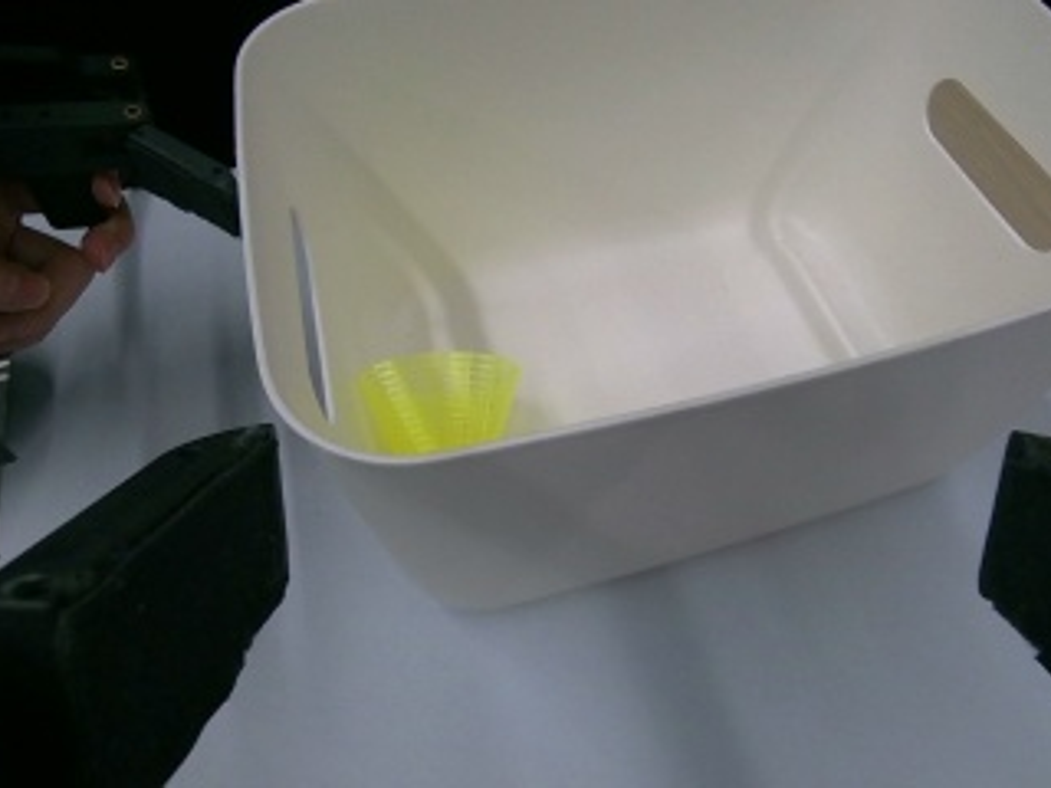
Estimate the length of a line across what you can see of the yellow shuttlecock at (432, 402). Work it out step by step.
Actual size ≈ 5.5 cm
Opposite edges: (366, 402), (510, 402)
Size in pixels = 510 - 366 = 144 px
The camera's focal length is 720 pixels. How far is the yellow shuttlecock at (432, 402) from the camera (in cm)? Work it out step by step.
Depth = focal length · actual size / size in pixels = 720 · 5.5 / 144 = 27.5 cm
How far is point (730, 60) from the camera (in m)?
0.315
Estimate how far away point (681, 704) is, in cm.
26.2
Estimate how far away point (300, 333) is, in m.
0.200
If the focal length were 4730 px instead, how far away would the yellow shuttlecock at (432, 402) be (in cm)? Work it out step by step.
Depth = focal length · actual size / size in pixels = 4730 · 5.5 / 144 = 180.7 cm
